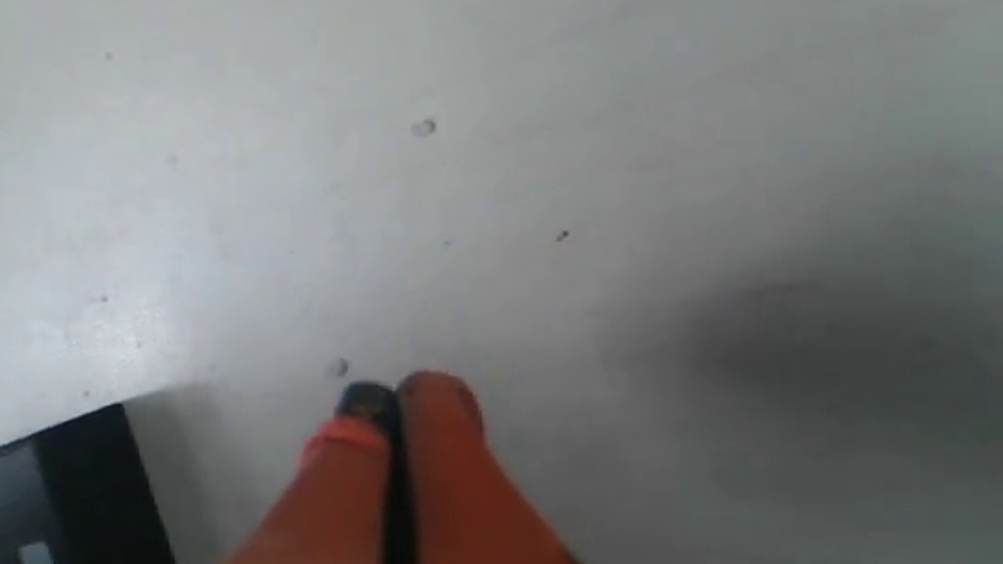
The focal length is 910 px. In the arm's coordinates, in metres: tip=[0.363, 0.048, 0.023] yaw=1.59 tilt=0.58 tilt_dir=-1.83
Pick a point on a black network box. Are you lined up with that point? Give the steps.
Black network box: at (41, 540)
Where the gripper would land: (526, 353)
Offset right in the picture: about -0.089 m
Offset up in the picture: about -0.049 m
Picture right, in the arm's axes = (cos(yaw), sin(yaw)) = (cos(1.59), sin(1.59)) = (-0.019, 1.000)
Picture up, in the arm's axes = (-sin(yaw), cos(yaw)) = (-1.000, -0.019)
Move = offset right * picture right + offset up * picture up = -0.089 * (-0.019, 1.000) + (-0.049) * (-1.000, -0.019) = (0.051, -0.088) m
New position = tip + move = (0.363, 0.048) + (0.051, -0.088) = (0.414, -0.040) m
Distance to move = sqrt(0.051^2 + (-0.088)^2) = 0.102 m
Lined up (within 0.02 m)? 0.102 >= 0.02, so no
